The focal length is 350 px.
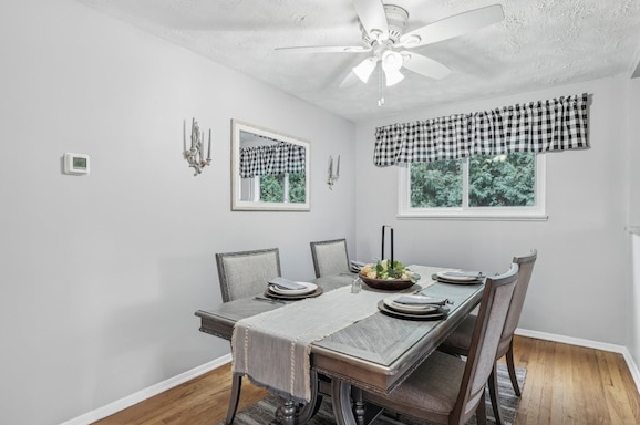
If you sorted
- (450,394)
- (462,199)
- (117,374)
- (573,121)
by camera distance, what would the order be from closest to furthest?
1. (450,394)
2. (117,374)
3. (573,121)
4. (462,199)

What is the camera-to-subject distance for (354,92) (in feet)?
11.0

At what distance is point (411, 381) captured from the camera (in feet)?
4.79

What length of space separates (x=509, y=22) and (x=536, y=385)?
7.83ft

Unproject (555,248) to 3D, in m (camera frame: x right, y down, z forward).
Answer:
(2.16, 0.33, 3.19)

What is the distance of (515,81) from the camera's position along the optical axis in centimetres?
306

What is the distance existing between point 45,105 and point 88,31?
0.51m

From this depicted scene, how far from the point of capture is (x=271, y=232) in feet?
10.5

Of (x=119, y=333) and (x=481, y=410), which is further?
(x=119, y=333)

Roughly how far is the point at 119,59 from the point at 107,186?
773mm

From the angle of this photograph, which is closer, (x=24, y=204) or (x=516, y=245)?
(x=24, y=204)

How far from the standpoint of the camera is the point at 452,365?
1.61 meters

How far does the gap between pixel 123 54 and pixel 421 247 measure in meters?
3.21

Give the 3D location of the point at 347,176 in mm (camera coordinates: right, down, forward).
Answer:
(332, -437, 4276)

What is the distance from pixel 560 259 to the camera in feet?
10.4

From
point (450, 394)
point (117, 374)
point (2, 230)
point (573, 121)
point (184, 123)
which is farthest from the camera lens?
point (573, 121)

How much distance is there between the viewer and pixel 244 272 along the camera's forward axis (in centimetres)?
213

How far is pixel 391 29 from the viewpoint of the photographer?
1.97 metres

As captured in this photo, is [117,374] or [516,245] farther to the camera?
[516,245]

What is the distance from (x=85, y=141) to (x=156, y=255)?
2.62 ft

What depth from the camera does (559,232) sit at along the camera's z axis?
125 inches

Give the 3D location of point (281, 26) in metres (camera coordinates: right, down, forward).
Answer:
(-0.23, -1.14, 2.17)

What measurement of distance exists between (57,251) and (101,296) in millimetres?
349
